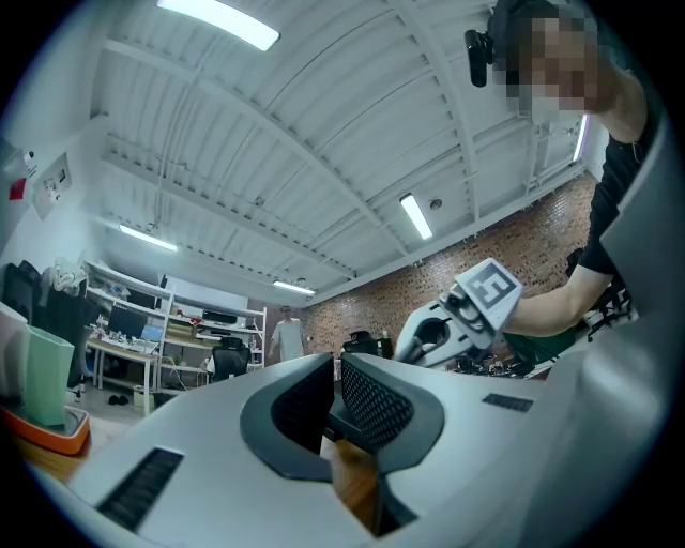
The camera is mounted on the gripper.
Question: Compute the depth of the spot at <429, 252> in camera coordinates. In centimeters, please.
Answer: 298.3 cm.

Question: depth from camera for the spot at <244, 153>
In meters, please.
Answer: 1.383 m, roughly.

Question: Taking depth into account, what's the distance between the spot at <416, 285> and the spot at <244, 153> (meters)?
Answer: Just about 3.496 m.

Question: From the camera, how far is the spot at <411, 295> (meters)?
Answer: I'd say 3.125 m.

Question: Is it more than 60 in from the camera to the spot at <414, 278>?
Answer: yes

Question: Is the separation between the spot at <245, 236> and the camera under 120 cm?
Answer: no

